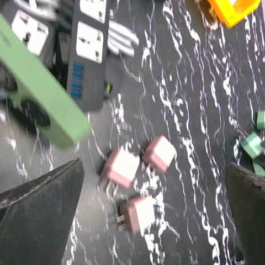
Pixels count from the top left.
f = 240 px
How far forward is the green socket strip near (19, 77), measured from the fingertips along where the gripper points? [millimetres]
Close to 96 mm.
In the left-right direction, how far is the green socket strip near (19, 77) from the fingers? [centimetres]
Roughly 12.1 cm to the left for the green socket strip near (19, 77).
